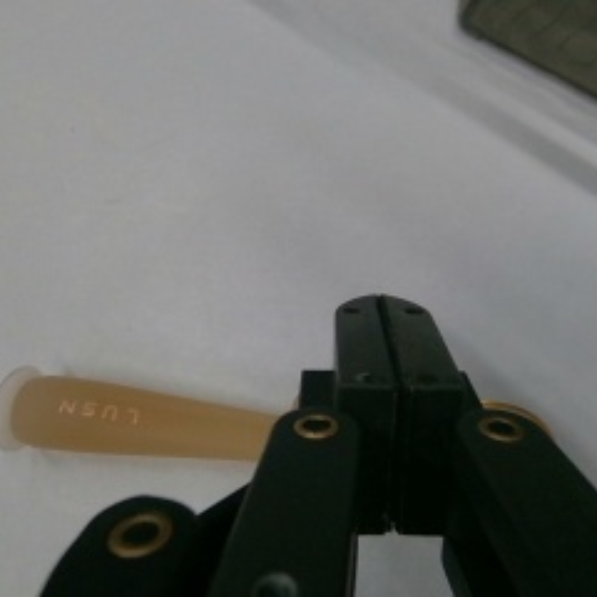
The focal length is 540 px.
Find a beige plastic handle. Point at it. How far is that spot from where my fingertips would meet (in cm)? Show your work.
Where the fingertips would meet: at (365, 330), depth ≈ 11.2 cm
Beige plastic handle: at (53, 414), depth ≈ 12.6 cm
Forward = object depth - fingertip depth = 12.6 - 11.2 = 1.4 cm
Right of the fingertips ≈ -7.2 cm
Down from the fingertips ≈ 2.1 cm
Straight-line distance = sqrt(forward^2 + right^2 + down^2) = sqrt(1.4^2 + (-7.2)^2 + 2.1^2) = 7.6 cm
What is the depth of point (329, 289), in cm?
15.3
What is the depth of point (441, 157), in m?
0.17
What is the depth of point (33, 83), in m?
0.21
